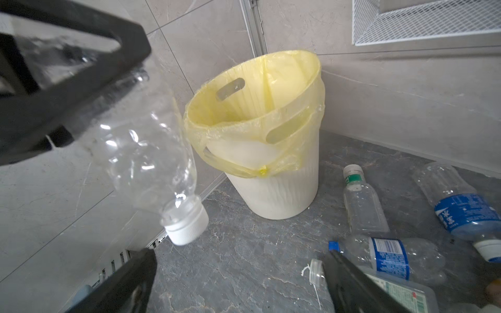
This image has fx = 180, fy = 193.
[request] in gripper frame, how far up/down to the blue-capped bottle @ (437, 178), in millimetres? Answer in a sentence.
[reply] The gripper's vertical error to the blue-capped bottle @ (437, 178), expressed in its own frame, is 98 millimetres down.
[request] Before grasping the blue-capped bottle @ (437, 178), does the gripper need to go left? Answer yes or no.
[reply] no
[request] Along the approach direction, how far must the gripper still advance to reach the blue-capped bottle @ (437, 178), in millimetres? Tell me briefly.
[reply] 215 millimetres forward.
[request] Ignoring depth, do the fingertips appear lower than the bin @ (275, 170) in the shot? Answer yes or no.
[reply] Yes.
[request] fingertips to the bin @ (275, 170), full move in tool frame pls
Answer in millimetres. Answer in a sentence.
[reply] In gripper coordinates, the offset from the fingertips to the bin @ (275, 170) is 64 millimetres right, 65 millimetres down and 191 millimetres forward.
